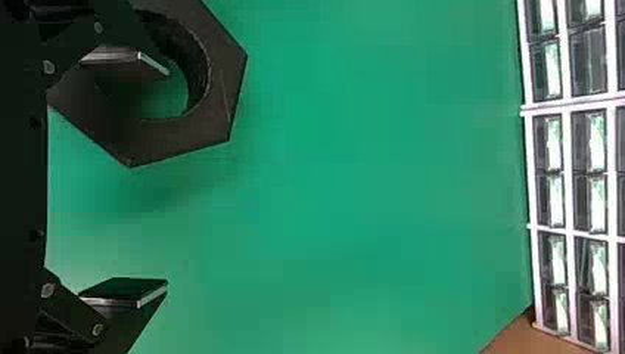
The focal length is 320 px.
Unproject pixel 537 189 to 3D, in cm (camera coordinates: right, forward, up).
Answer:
(30.9, 43.6, -1.3)

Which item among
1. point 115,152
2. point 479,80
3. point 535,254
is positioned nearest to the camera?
point 115,152

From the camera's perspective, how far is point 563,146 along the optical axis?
0.40 metres

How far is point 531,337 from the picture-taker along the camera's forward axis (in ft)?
1.50

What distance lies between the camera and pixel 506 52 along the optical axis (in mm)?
407

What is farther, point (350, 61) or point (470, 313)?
point (470, 313)

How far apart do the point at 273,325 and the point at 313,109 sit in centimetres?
17.1

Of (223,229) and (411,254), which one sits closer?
(223,229)

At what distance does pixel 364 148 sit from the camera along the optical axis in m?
0.29

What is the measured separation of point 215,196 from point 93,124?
0.299 feet

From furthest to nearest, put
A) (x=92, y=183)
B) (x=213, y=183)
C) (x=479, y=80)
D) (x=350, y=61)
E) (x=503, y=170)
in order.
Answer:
(x=503, y=170)
(x=479, y=80)
(x=350, y=61)
(x=213, y=183)
(x=92, y=183)

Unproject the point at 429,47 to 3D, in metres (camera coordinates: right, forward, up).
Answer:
(0.120, 0.328, 0.137)

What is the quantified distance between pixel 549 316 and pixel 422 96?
0.39 m

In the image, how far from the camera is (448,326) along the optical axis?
372mm

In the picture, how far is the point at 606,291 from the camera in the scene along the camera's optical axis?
1.287 ft

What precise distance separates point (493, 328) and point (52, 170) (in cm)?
50.8

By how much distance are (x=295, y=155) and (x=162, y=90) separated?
0.333 ft

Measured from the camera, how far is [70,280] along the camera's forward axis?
0.17m

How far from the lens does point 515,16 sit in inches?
16.30

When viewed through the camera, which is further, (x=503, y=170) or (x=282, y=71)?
(x=503, y=170)

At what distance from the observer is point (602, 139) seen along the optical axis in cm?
36.4

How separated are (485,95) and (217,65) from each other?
1.129 feet

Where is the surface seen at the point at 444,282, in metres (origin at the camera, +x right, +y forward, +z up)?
(0.149, 0.361, -0.117)
